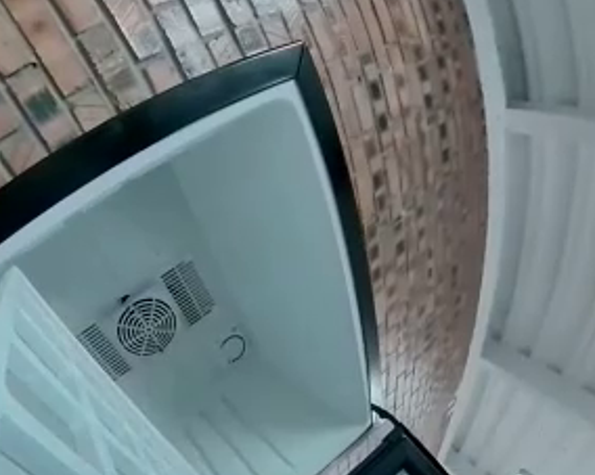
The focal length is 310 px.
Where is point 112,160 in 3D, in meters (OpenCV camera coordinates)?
(-0.086, -0.043, 0.141)

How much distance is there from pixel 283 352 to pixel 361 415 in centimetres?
13.5

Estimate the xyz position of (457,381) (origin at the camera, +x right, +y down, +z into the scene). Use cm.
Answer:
(105.5, 81.1, 190.2)

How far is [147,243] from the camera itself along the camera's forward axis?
35.4 centimetres

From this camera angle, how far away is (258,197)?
29.2cm

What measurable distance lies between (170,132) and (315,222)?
0.443ft

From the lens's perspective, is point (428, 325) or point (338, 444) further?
point (428, 325)

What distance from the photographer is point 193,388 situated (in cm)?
42.2

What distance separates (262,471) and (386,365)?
0.94 meters

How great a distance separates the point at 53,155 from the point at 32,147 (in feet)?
1.14

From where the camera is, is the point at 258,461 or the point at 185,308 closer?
the point at 258,461

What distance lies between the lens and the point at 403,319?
1139mm

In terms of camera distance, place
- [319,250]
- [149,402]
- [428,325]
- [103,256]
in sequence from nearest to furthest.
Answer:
[319,250] < [103,256] < [149,402] < [428,325]

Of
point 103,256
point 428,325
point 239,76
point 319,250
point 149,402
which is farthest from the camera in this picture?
point 428,325

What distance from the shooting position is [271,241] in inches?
12.57

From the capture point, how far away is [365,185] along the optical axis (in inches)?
33.00

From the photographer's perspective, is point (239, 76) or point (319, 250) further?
point (319, 250)

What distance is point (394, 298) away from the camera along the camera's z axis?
105.9cm

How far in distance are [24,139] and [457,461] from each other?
4025 mm

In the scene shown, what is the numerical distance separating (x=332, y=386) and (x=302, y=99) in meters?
0.31

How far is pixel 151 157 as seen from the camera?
155 mm

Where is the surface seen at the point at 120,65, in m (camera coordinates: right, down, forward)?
(-0.233, -0.274, 0.425)

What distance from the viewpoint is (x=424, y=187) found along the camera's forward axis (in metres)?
1.03
